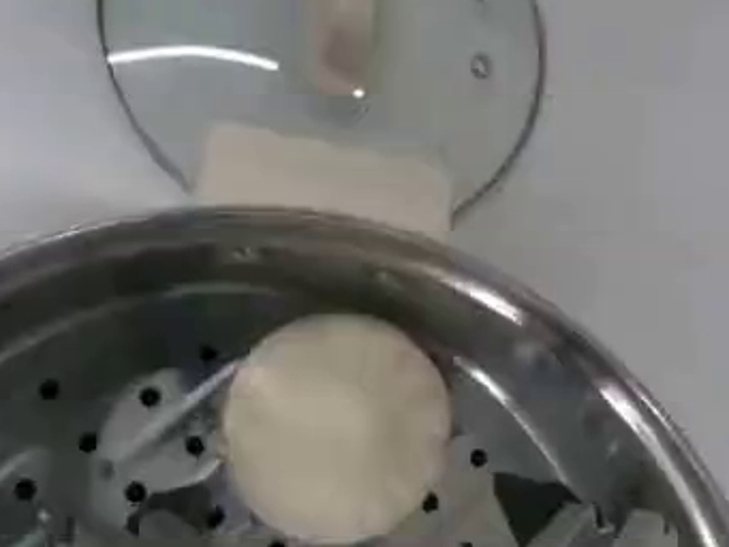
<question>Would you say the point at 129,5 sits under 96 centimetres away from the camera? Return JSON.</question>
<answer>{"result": true}</answer>
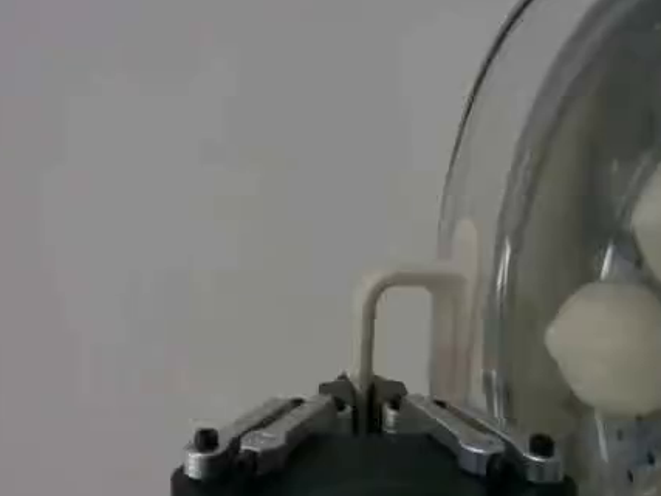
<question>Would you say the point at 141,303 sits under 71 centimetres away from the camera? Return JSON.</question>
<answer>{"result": true}</answer>
